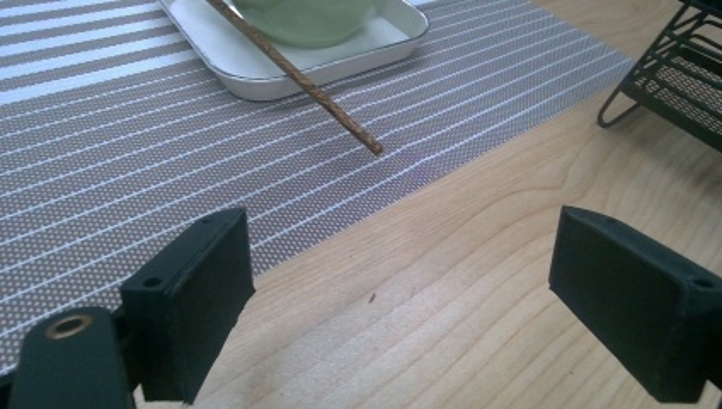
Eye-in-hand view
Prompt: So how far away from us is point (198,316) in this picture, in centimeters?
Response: 7.2 cm

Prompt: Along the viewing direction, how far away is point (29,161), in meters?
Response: 0.165 m

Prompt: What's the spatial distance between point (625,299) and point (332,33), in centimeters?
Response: 21.6 cm

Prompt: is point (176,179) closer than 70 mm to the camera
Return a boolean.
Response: false

